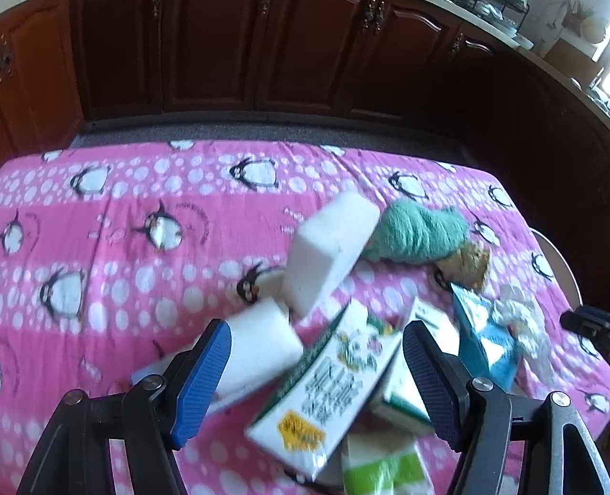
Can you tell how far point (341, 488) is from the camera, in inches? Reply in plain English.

Point (341, 488) has a depth from the camera of 6.0 in.

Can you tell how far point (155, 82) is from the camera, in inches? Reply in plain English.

Point (155, 82) has a depth from the camera of 37.4 in.

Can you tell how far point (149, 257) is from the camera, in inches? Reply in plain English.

Point (149, 257) has a depth from the camera of 9.1 in.

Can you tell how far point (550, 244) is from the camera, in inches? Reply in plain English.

Point (550, 244) has a depth from the camera of 20.7 in.

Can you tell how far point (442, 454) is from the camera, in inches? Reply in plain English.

Point (442, 454) has a depth from the camera of 6.8 in.

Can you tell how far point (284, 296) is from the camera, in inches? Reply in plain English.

Point (284, 296) has a depth from the camera of 9.0 in.

